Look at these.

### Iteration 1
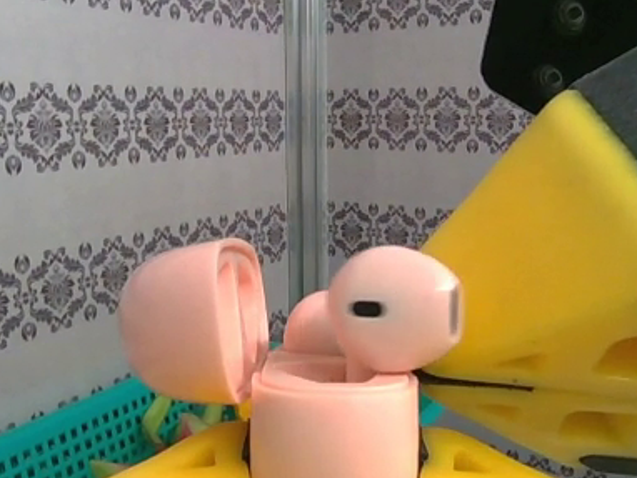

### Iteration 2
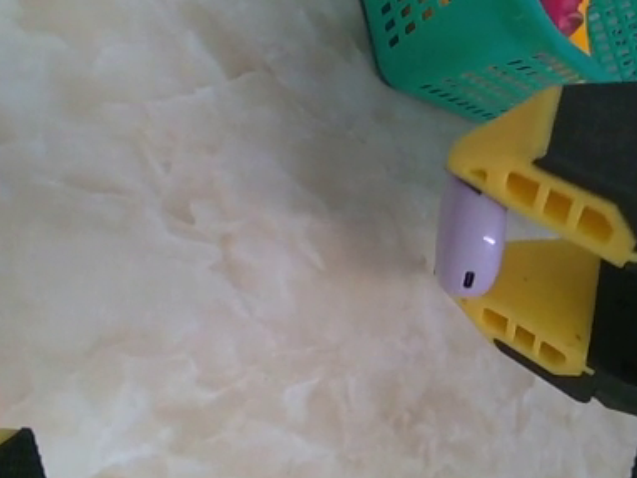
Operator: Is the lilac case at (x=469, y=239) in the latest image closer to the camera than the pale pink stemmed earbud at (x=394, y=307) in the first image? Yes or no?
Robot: No
